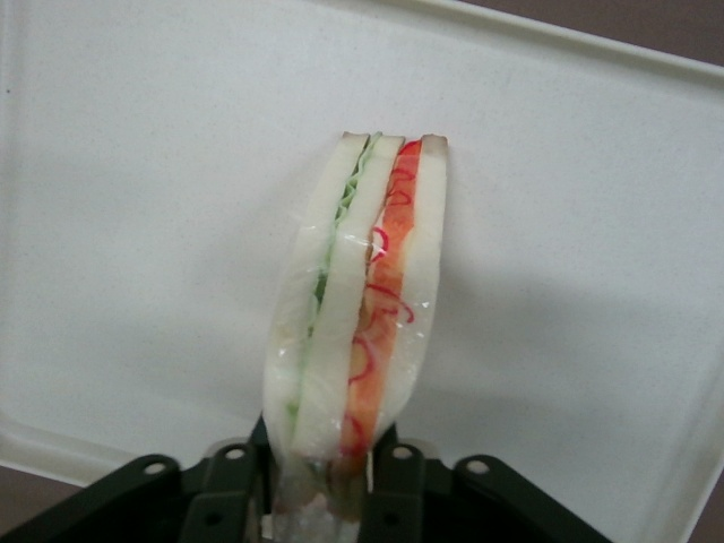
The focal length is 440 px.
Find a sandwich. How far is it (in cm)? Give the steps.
Position in the image: (356, 299)
Endpoints: (273, 320), (424, 352)
Apparent span = √((424 − 273)² + (352 − 320)²) = 154 px
Real span ≈ 4.8 cm
Distance = focal length × real span / apparent span = 440 × 4.8 / 154 = 13.7 cm
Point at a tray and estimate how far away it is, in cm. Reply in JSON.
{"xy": [148, 226], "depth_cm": 21.1}
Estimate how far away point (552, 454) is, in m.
0.219
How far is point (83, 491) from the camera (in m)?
0.099
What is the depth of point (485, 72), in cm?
18.6
